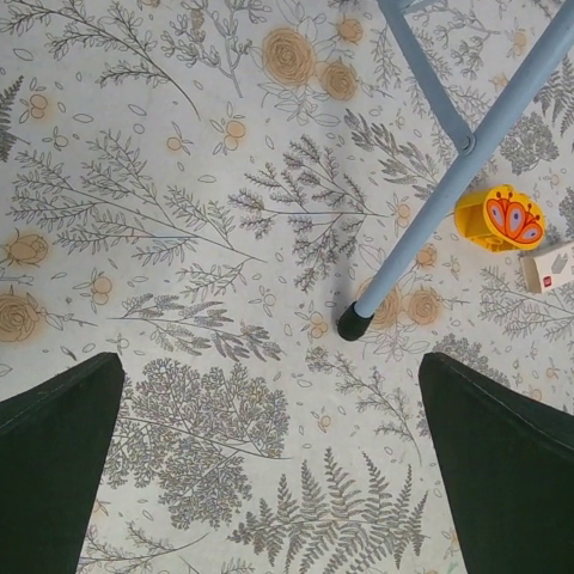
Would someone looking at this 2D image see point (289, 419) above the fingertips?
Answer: No.
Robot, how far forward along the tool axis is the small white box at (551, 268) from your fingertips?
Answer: 206 millimeters.
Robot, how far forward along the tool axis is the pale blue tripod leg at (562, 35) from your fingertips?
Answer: 133 millimeters.
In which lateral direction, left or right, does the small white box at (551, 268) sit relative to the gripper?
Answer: Right.
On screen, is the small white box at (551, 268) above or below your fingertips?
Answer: Above.
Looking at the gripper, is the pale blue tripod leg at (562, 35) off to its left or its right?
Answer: Right.
